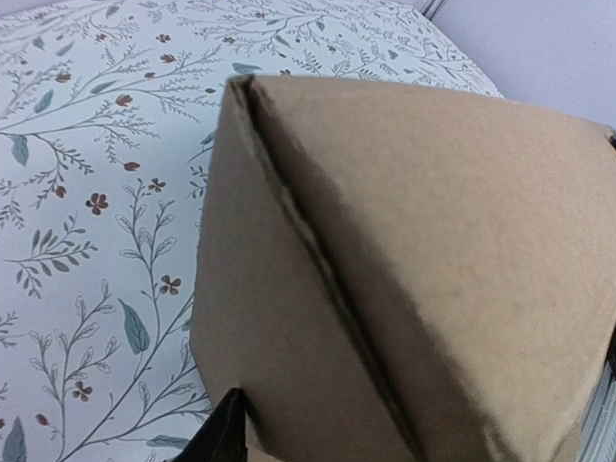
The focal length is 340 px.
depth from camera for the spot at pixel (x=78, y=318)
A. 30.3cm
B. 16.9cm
B.
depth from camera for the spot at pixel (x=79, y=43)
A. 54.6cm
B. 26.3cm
B.
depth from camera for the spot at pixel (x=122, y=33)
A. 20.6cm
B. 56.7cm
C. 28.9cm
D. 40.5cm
C.
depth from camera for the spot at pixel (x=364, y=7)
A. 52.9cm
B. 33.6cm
A.
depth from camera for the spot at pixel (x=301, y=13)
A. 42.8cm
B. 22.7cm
A.
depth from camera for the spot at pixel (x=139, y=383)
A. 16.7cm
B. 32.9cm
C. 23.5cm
A.
